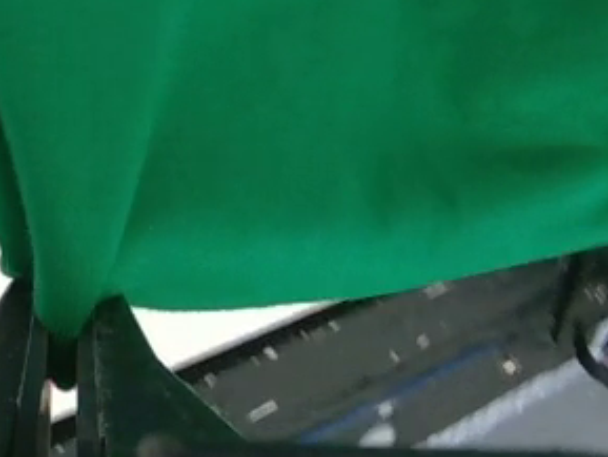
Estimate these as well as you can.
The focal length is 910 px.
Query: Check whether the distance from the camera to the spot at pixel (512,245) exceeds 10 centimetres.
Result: yes
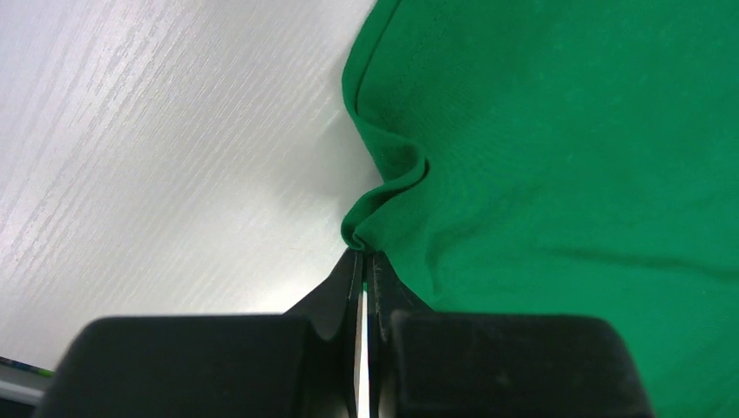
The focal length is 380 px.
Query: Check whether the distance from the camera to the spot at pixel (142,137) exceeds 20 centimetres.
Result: no
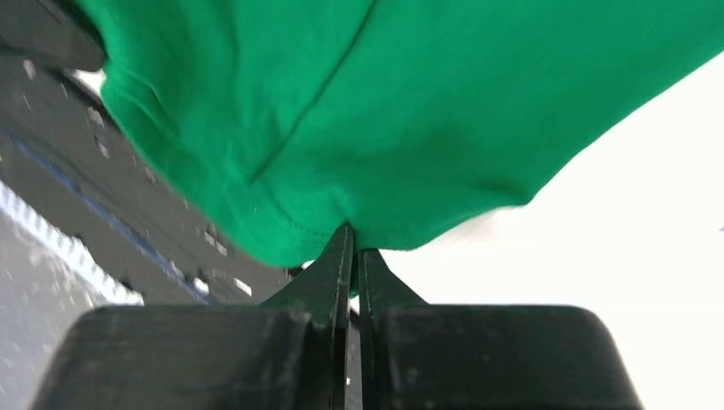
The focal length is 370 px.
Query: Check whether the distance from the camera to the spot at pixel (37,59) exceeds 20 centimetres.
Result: no
